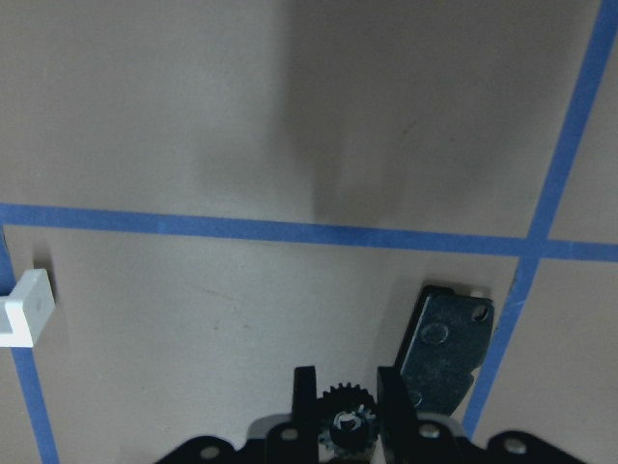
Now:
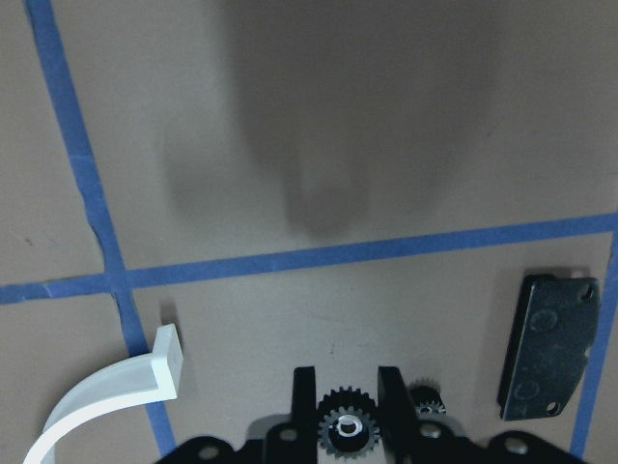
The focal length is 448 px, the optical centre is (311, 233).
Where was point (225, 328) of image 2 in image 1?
[103, 283]
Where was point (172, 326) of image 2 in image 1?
[42, 271]
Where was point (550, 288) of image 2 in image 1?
[445, 302]
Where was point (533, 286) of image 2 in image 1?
[428, 297]
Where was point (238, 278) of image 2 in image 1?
[121, 234]
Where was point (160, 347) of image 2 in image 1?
[20, 291]
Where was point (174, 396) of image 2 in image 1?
[29, 344]
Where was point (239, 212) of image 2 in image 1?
[129, 163]
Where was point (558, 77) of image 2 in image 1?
[486, 85]
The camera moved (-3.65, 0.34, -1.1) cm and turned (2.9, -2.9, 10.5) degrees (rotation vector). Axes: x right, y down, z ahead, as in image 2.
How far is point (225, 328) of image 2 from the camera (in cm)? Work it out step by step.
Same point in image 1: (103, 283)
Lens distortion: small
Without the rotation = (103, 283) rotated by (-2.9, 2.9, -10.5) degrees = (142, 339)
Disparity in x = 142 - 225 = -83 px
Pixels from centre = 142 - 311 = -169 px
Depth = (focal length * move right - pixels from centre * move ahead) / disparity = (448 * (-3.65) - (-169) * (-1.1)) / (-83) = (-1635.2 - 185.9) / (-83) = -1821.1 / (-83) = 21.9 cm
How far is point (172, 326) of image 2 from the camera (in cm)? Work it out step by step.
Same point in image 1: (42, 271)
Lens distortion: small
Without the rotation = (42, 271) rotated by (-2.9, 2.9, -10.5) degrees = (83, 338)
Disparity in x = 83 - 172 = -89 px
Pixels from centre = 83 - 311 = -228 px
Depth = (focal length * move right - pixels from centre * move ahead) / disparity = (448 * (-3.65) - (-228) * (-1.1)) / (-89) = (-1635.2 - 250.8) / (-89) = -1886 / (-89) = 21.2 cm
